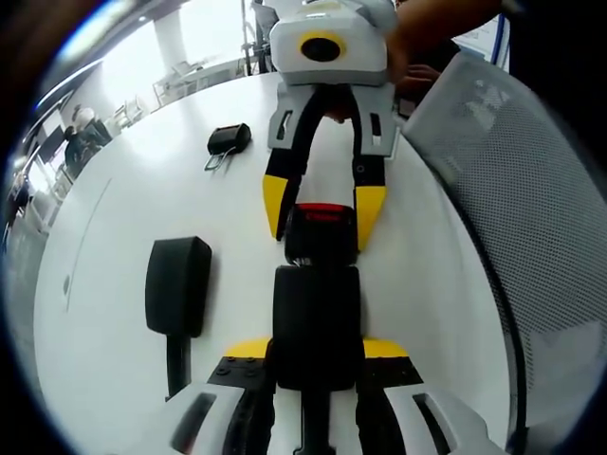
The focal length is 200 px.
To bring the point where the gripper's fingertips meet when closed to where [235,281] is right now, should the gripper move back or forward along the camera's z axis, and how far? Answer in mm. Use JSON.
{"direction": "forward", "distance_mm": 25}

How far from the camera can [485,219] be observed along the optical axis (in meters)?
0.151

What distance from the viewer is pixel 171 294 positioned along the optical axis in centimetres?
10.8

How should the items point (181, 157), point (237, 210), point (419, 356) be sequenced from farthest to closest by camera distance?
point (181, 157) → point (237, 210) → point (419, 356)

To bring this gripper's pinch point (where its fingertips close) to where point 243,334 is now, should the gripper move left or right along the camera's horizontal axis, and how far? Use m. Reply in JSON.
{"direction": "left", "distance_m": 0.051}

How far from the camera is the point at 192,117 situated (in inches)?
12.07

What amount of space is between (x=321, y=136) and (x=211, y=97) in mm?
390

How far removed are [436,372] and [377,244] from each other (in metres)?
0.112

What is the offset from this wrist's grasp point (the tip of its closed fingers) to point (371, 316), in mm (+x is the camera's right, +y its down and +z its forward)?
(36, -9, 11)

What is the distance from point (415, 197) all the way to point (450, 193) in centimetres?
5.4

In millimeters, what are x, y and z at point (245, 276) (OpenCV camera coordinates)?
(-50, 25, 142)

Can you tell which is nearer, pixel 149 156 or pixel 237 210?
pixel 237 210

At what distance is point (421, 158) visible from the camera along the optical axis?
0.693ft

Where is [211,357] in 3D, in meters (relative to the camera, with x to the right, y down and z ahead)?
(-0.072, 0.081, 0.112)

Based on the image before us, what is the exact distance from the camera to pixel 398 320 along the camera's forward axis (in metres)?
0.124

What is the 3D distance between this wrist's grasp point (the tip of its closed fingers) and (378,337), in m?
0.041

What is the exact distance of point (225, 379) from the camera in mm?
60

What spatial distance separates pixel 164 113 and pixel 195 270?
1.932 feet

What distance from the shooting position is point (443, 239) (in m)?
0.154

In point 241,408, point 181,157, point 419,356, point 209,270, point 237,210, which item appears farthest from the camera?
point 181,157

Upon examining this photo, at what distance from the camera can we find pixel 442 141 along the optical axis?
7.50 inches

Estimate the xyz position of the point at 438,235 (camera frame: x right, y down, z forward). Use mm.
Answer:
(113, -6, 156)

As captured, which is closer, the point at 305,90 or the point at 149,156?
the point at 305,90

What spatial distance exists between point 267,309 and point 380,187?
114mm

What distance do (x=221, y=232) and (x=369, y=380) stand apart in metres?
0.154

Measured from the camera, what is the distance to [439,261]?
14.4 centimetres
